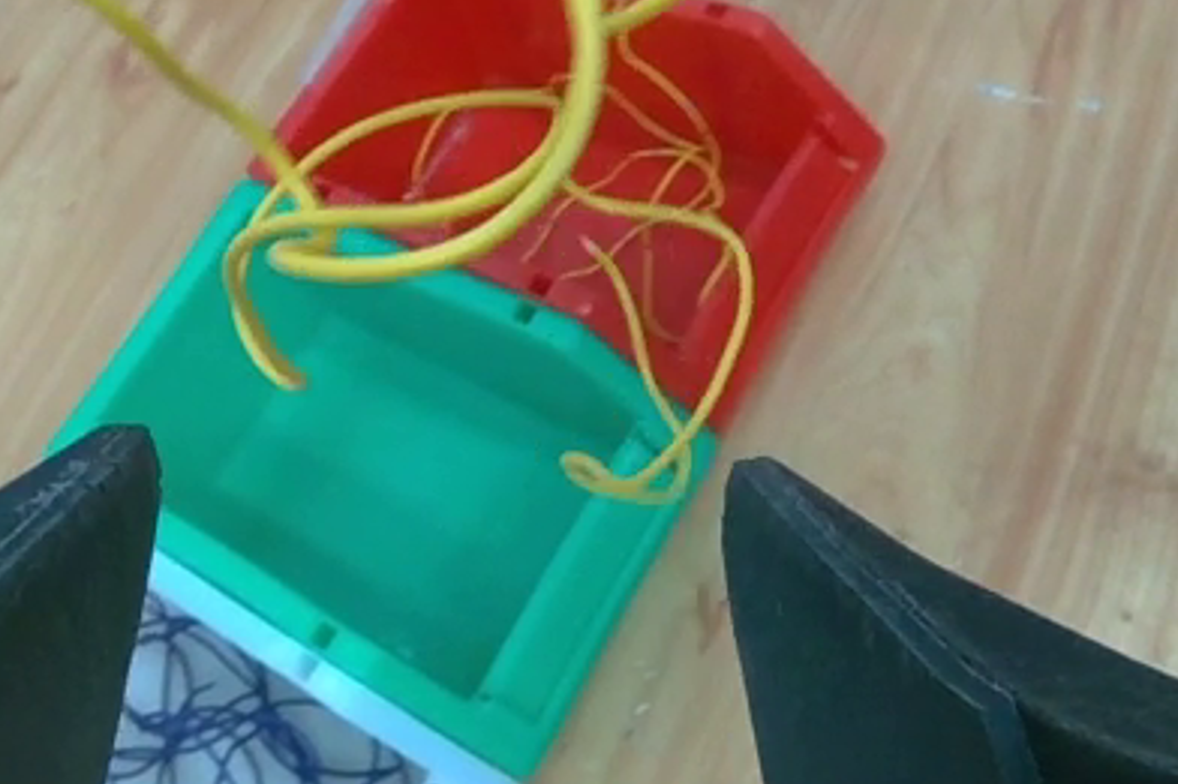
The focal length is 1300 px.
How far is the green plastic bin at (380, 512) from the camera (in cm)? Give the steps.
True size ≈ 18.3 cm
Edges: (153, 307), (625, 600)
Apparent size = √((625 − 153)² + (600 − 307)²) = 556 px
Distance = focal length × true size / apparent size = 1300 × 18.3 / 556 = 42.8 cm
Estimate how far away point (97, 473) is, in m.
0.13
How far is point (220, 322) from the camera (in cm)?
45.9
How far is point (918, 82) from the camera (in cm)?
47.9
